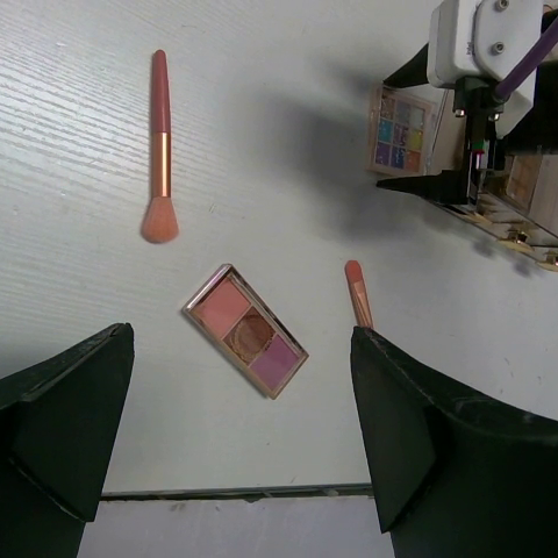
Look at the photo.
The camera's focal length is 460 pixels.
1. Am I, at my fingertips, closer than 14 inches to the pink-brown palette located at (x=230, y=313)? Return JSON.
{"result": true}
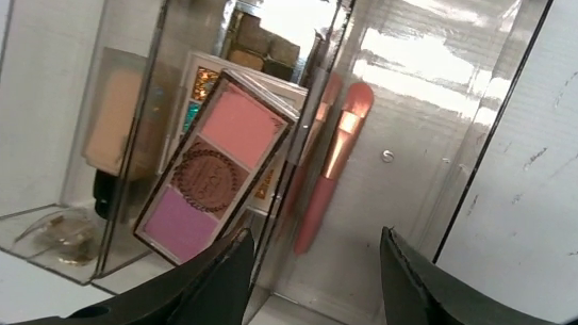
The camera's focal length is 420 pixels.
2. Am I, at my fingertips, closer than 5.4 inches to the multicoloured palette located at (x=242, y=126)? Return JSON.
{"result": true}
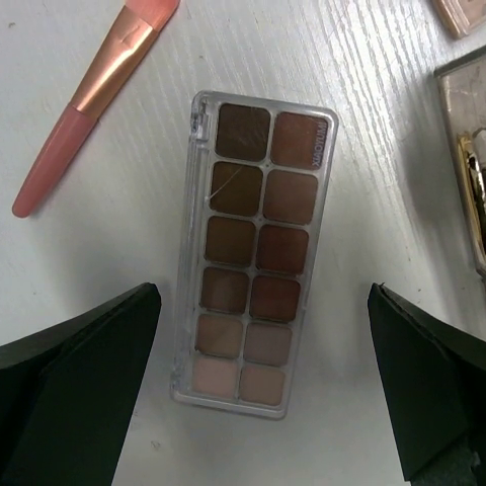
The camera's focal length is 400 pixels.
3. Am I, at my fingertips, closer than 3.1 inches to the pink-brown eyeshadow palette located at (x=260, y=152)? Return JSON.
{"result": true}
